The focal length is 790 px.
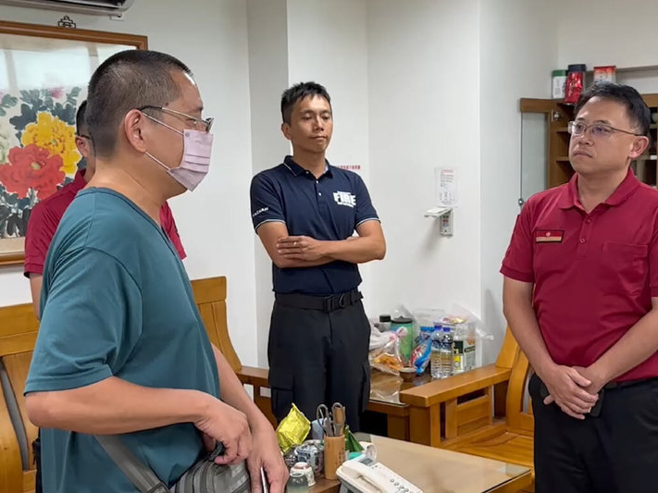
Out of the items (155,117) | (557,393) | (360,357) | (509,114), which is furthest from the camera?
(509,114)

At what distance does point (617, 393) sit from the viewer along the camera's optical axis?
197 cm

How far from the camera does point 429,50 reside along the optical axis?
3.65 meters

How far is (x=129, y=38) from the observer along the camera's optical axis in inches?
127

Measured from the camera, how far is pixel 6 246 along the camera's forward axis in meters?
2.90

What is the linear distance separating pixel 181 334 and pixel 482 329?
2536 millimetres

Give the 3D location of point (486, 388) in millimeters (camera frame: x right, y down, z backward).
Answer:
(658, 592, -3287)

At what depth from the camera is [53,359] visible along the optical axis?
1063 mm

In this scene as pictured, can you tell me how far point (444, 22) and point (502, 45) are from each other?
0.29m

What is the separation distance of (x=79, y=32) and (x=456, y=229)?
1811 mm

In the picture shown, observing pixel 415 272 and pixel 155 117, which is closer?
pixel 155 117

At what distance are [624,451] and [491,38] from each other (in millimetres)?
2145

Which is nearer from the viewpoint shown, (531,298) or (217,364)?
(217,364)

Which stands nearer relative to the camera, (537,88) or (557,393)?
(557,393)

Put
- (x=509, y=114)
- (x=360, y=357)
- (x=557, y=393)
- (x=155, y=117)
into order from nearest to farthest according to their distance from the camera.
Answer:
(x=155, y=117) < (x=557, y=393) < (x=360, y=357) < (x=509, y=114)

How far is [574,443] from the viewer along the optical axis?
2026mm

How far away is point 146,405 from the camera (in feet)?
3.71

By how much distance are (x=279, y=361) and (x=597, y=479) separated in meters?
1.17

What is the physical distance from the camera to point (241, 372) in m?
3.43

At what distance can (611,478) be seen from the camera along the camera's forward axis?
1.98 m

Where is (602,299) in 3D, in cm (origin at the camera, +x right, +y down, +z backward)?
(70, 13, -200)

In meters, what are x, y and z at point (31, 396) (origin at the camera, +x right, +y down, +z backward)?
(-0.40, 0.20, -1.07)

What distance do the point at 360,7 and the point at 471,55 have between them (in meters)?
0.69
